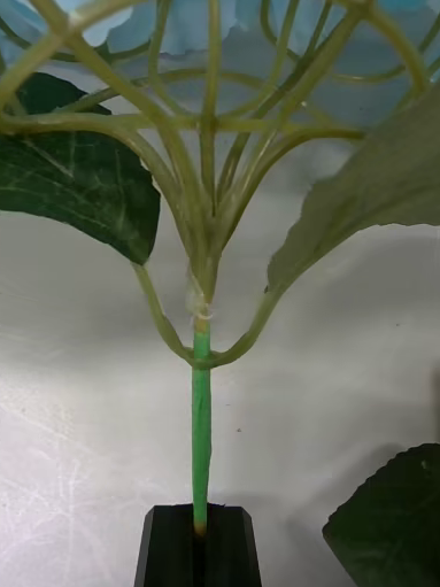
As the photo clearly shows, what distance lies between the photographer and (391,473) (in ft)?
0.366

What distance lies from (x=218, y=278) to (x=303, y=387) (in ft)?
0.119

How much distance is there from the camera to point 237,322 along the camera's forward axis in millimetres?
118

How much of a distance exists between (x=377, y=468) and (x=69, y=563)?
9.0 cm

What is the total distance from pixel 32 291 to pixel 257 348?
6.2 cm

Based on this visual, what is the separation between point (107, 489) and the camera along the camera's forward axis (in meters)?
0.123

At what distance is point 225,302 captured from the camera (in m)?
0.118

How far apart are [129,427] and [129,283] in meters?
0.039

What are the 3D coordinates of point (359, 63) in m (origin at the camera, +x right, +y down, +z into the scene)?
(0.034, -0.057, 0.112)

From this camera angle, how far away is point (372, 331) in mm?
118

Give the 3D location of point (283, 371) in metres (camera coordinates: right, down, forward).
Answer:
(0.016, 0.021, 0.119)

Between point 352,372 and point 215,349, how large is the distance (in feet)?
0.118

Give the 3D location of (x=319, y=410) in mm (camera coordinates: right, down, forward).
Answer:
(26, 31, 120)

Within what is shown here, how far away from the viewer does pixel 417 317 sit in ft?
0.384

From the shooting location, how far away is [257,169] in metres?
0.112

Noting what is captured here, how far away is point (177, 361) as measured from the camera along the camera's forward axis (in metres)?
0.119

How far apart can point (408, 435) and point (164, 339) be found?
0.069 m

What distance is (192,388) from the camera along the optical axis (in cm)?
11.8
